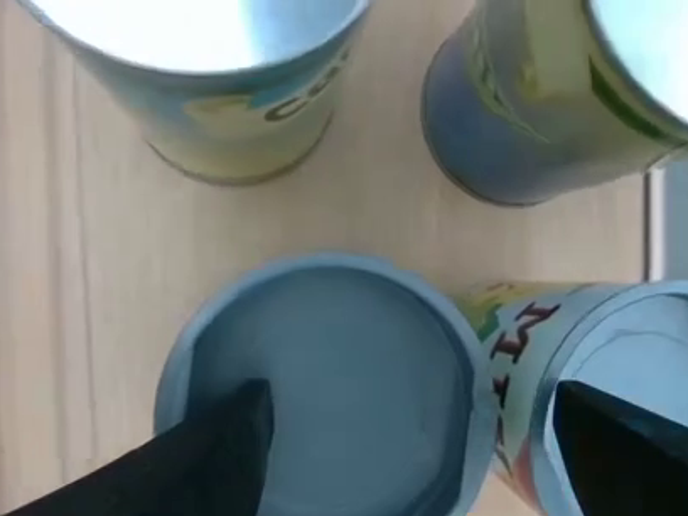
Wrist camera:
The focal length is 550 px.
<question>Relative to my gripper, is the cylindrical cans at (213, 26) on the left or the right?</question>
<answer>left</answer>
